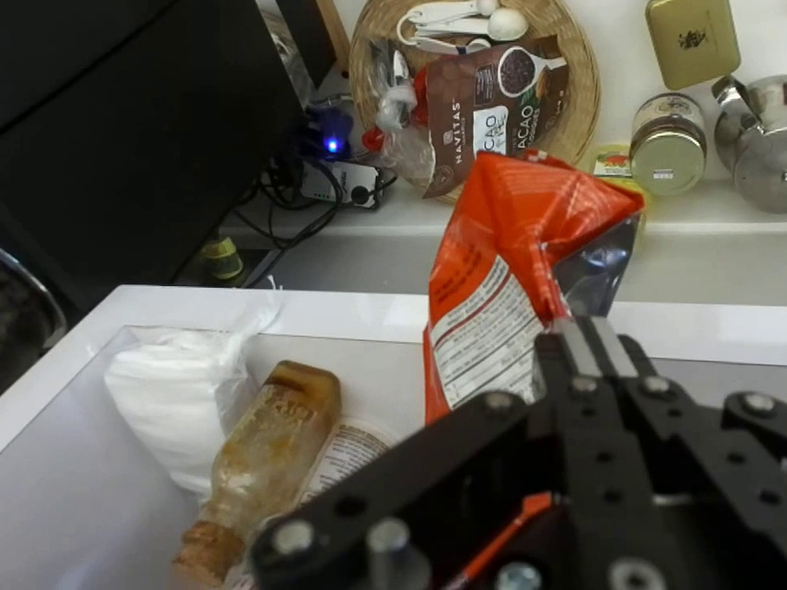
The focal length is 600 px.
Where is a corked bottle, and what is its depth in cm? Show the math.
Pixel: (274, 445)
Endpoints: (219, 453), (296, 496)
Size in the image = √((296 − 219)² + (496 − 453)²) = 88 px
True size ≈ 4.7 cm
Depth = focal length × true size ÷ size in the image = 600 × 4.7 ÷ 88 = 32.0 cm
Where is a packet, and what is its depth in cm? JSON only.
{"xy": [496, 88], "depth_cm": 60.3}
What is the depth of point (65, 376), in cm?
34.5
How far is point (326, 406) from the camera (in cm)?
34.3
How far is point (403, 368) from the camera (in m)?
0.329
